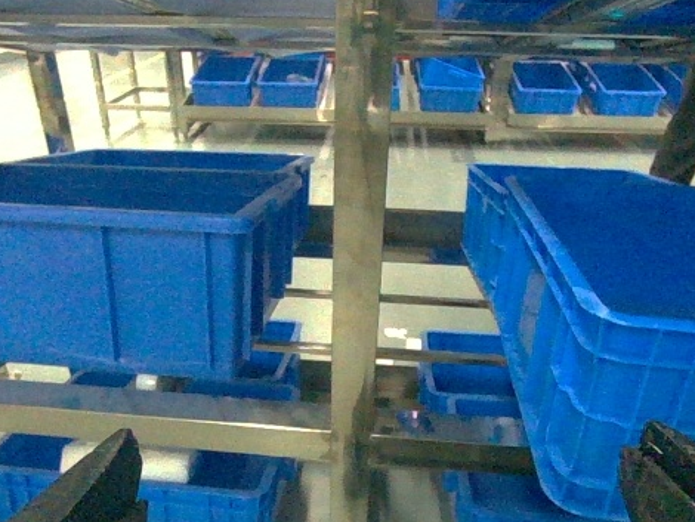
the depth at the shelf post located at x=361, y=302 (millimeters)? No need to be exact. Number only.
482
Need to know if pixel x=11, y=300 is further from the camera than pixel x=472, y=235.
no
From the camera's point of view, which is nearer: pixel x=46, y=371 or pixel x=56, y=116?
pixel x=46, y=371
Is the distance from the camera to pixel x=216, y=504 smaller than the distance from the camera to pixel x=434, y=503?
yes
Check whether the distance from the camera to pixel x=256, y=515 exceeds 2000 mm.
no
How long would a straight line from the shelf post located at x=361, y=302 to pixel x=472, y=235 be (millimeters)? No need to be exact. Number only.
606
